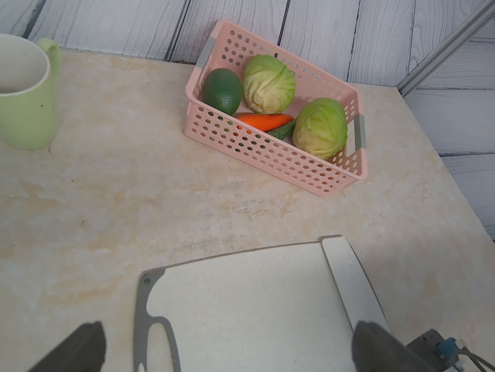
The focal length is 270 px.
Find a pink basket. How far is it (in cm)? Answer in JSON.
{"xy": [231, 46], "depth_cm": 47.9}
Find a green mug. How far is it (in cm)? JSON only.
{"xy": [3, 70], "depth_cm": 29.0}
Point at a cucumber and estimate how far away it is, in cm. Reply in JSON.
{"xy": [285, 128], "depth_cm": 47.1}
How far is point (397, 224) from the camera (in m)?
0.487
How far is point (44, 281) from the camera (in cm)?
27.5
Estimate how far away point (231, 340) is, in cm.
30.7
